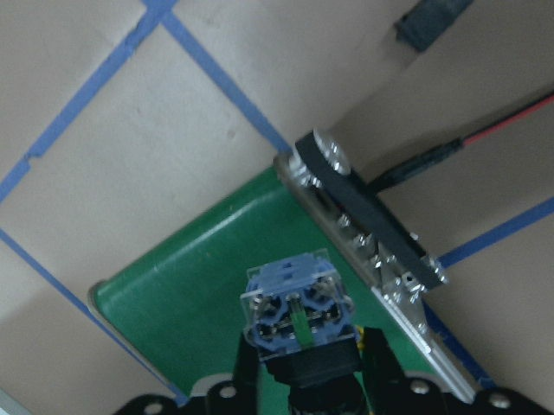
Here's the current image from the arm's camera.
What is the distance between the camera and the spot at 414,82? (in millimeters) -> About 226 millimeters
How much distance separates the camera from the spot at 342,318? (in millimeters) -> About 128 millimeters
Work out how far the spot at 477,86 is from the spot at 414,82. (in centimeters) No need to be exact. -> About 3 centimeters
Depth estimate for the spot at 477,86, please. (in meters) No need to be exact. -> About 0.22 meters
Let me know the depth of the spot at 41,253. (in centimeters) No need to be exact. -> About 34 centimeters
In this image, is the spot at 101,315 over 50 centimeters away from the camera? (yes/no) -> No
